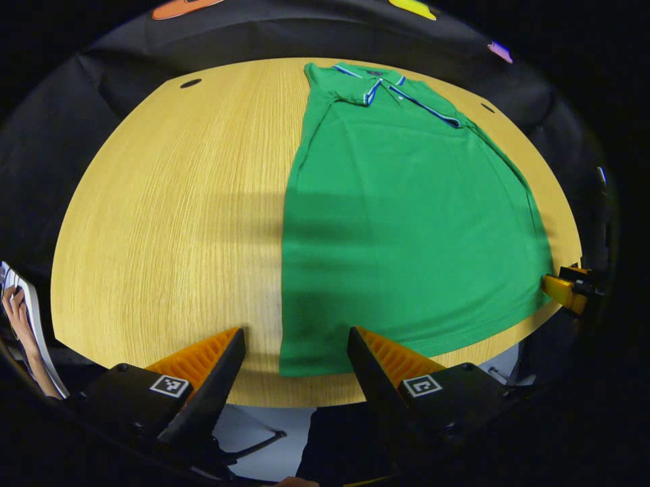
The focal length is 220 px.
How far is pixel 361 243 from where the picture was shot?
0.176 metres

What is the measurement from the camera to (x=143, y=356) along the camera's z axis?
11.4cm

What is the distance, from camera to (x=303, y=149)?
0.210 m

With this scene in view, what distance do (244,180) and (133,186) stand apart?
148 mm

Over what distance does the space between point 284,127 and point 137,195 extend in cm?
19.5

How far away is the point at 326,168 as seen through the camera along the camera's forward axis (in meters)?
0.204

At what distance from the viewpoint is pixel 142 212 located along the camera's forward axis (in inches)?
6.32

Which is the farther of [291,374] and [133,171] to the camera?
[133,171]

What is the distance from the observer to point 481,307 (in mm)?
162

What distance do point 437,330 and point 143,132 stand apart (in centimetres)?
50.5

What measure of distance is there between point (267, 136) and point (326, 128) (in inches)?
2.83

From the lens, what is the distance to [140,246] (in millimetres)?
148

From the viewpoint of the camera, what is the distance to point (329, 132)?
22.8cm

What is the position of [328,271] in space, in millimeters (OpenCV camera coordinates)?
(3, 24, 165)

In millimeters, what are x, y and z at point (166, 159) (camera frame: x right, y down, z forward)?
(-186, -118, 191)

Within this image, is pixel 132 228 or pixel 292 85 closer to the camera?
pixel 132 228

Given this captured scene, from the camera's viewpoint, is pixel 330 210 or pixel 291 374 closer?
pixel 291 374

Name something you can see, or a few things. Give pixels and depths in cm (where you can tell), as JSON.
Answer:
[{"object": "shirt", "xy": [411, 222], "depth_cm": 18.9}, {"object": "table", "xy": [166, 216]}]
